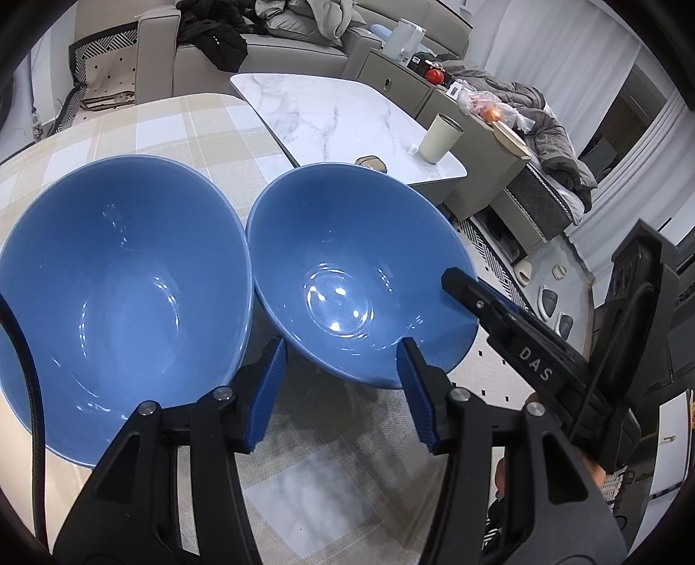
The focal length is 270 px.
* **spatial distance the larger-looking bowl at (121,296) to the checked tablecloth at (303,491):** 23.0 cm
* **the larger-looking bowl at (121,296) distance from lens:** 17.6 cm
* **point (274,449) depth (from camera):** 18.3 cm
* **the checked tablecloth at (303,491) depth value:** 16.9 cm
* **point (266,158) z-depth:** 36.4 cm
* **closer to camera (point (484,256) vs point (201,143)):** point (201,143)
* **point (192,90) depth estimate:** 117.8 cm
* **range point (447,256) to point (274,449):** 22.3 cm
